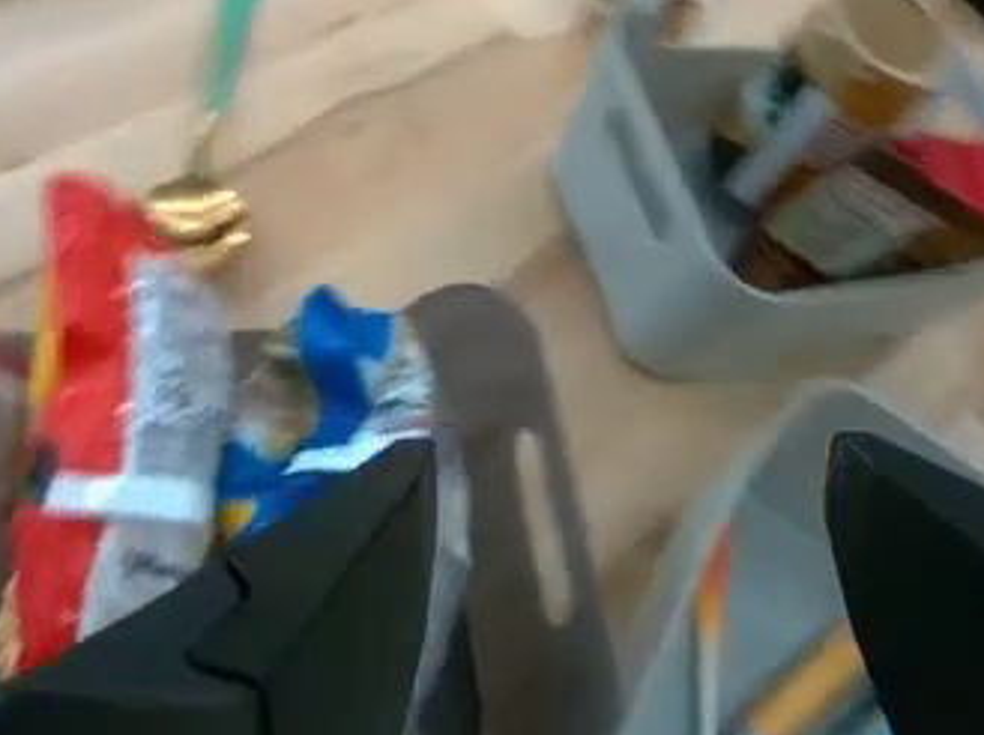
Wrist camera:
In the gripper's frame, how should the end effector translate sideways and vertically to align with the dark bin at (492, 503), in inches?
1 to the left and 4 down
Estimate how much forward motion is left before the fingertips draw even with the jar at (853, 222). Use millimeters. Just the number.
261
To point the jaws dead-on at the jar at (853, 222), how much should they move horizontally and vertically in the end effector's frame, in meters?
0.11 to the right and 0.04 down
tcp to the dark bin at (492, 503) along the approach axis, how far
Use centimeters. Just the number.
16
